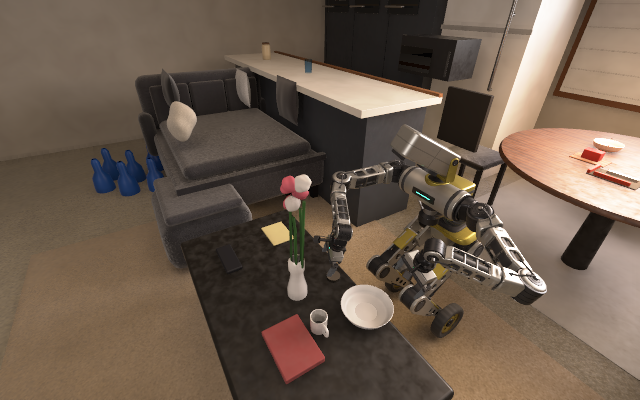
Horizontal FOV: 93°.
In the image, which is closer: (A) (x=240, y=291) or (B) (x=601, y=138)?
(A) (x=240, y=291)

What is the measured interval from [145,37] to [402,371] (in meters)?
4.328

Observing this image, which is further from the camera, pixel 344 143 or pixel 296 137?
pixel 296 137

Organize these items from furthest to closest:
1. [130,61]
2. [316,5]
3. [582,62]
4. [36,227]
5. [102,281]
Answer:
1. [316,5]
2. [130,61]
3. [582,62]
4. [36,227]
5. [102,281]

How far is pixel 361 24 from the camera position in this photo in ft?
13.167

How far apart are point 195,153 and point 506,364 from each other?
2363mm

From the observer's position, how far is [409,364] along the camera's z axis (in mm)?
1104

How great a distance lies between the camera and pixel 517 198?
2898mm

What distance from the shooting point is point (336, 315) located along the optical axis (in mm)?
1277

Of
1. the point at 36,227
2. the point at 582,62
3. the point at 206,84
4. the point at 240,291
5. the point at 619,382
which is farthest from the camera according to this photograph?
the point at 582,62

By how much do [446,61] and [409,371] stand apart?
2.403 metres

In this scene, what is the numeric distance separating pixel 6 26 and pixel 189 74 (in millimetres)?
1916

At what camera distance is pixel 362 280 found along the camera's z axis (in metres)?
1.992

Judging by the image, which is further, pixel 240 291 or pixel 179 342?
pixel 179 342

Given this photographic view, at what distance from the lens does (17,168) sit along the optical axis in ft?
10.862

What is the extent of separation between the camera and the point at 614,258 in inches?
86.92

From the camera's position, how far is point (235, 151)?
7.679 ft

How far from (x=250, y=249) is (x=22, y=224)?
2.234 m

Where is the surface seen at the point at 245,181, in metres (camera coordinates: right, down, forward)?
(-0.562, -0.140, 2.280)

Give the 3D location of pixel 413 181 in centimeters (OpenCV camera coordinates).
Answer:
(40.4, -8.0, 130.5)

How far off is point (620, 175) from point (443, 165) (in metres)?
1.243

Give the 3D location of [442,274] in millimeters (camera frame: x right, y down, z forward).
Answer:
(564, 343, 1390)

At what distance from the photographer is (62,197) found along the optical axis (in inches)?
111.24
